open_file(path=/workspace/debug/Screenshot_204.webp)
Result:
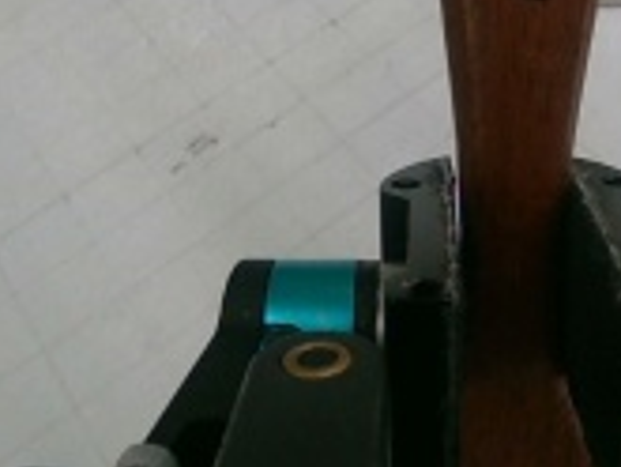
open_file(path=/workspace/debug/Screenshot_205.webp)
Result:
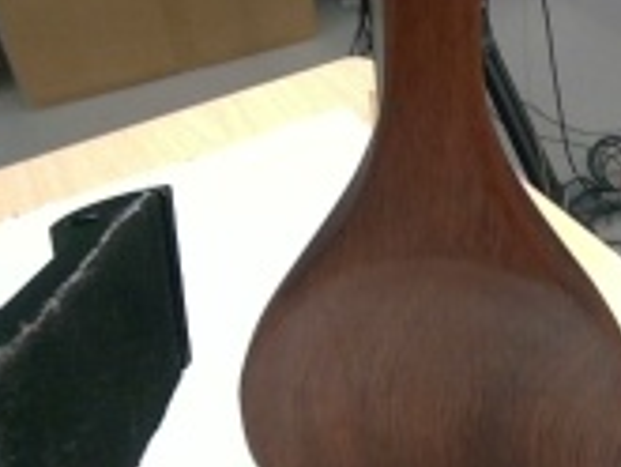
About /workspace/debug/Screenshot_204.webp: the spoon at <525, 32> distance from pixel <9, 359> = 18 cm.
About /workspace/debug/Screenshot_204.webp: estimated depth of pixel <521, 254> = 9 cm.
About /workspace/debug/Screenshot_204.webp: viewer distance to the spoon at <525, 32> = 8 cm.
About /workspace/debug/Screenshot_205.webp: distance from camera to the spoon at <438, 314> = 13 cm.
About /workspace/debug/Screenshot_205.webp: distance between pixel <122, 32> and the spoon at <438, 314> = 197 cm.
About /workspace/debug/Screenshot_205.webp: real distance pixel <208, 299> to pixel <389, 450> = 37 cm.
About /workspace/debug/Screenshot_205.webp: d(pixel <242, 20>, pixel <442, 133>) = 205 cm.
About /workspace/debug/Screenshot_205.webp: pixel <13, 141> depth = 193 cm.
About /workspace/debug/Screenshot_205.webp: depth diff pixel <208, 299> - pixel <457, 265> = 40 cm.
